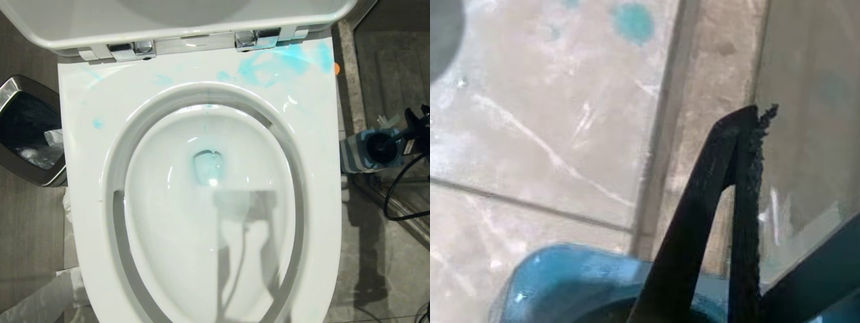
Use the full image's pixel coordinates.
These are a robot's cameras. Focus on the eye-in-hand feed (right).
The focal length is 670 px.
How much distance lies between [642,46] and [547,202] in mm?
122

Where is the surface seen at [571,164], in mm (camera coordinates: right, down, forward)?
(-43, 1, 422)

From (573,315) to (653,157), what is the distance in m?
0.220

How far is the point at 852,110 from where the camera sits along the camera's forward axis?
1.539 ft

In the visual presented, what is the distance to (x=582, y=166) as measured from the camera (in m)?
0.423

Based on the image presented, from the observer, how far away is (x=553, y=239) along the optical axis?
0.409 m

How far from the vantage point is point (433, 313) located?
0.384m

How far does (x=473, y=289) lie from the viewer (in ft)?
1.285

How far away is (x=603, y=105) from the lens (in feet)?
1.429

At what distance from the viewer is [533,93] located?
42.7 centimetres

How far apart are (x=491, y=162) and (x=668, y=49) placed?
0.137 m

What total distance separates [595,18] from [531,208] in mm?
132

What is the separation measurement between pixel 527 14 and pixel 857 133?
238 mm

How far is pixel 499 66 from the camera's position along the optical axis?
426mm

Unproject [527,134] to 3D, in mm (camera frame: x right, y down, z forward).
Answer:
(-69, -16, 420)

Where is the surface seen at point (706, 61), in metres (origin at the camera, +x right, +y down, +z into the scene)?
(0.038, -0.061, 0.407)

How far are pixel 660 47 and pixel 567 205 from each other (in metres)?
0.124

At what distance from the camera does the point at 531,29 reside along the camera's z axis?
43.7cm
